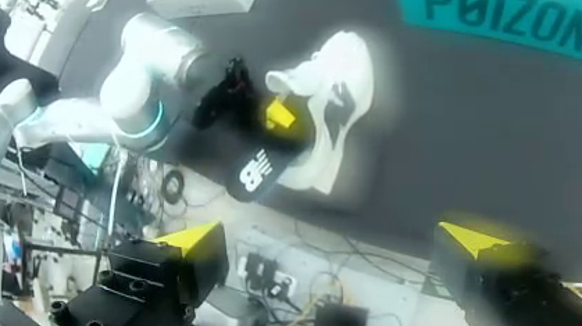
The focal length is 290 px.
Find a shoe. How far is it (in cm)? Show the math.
Location: (335, 82)
Endpoints: (316, 53), (333, 184)
Apparent size = √((333 − 316)² + (184 − 53)²) = 132 px
Real size ≈ 20.9 cm
Distance = focal length × real size ÷ apparent size = 290 × 20.9 ÷ 132 = 45.9 cm
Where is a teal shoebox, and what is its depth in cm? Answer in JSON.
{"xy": [575, 20], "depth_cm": 32.8}
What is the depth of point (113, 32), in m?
0.968
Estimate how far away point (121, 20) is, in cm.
97.6
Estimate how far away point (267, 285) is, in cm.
104.2
